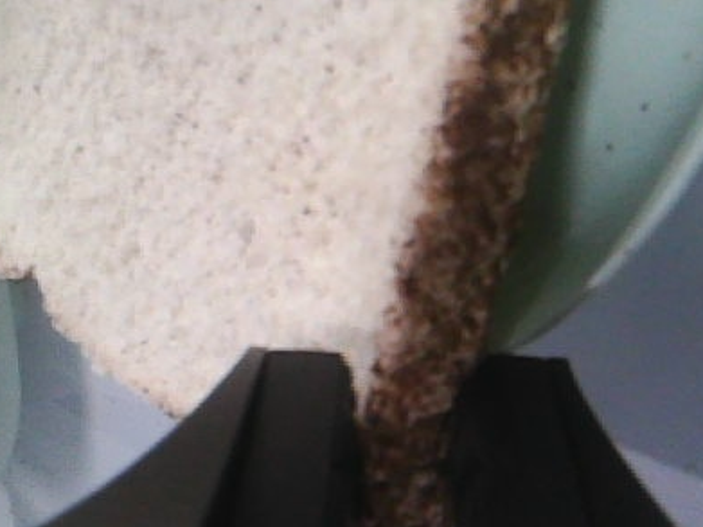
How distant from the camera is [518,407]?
100 mm

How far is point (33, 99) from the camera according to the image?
179 mm

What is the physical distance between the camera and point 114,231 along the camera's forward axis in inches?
6.50

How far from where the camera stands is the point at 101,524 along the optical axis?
78 millimetres

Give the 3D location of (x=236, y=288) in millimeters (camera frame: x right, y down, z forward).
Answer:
(-18, 4, 141)

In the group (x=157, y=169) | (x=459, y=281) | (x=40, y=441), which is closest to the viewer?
(x=459, y=281)

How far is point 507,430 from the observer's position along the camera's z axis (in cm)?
9.6

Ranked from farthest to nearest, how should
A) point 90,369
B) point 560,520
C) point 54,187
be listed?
point 90,369
point 54,187
point 560,520

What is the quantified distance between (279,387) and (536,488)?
0.034 meters

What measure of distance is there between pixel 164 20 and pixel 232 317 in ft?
0.169

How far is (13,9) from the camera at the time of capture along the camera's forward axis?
181 mm

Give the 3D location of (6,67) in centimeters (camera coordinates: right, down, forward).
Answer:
(-7.0, -4.0, 18.4)

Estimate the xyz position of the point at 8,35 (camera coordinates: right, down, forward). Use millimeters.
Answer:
(-70, -47, 183)

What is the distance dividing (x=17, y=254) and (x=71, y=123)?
0.032 meters

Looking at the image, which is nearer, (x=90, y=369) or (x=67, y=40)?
(x=67, y=40)

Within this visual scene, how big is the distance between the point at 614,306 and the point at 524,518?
0.060m

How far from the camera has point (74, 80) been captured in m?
0.170

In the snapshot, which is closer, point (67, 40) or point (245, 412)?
point (245, 412)

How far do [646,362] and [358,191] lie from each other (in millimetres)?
53

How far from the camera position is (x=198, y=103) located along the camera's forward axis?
145 millimetres

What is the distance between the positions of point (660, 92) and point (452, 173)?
0.029 m

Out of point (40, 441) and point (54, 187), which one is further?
point (40, 441)

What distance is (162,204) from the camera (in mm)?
154
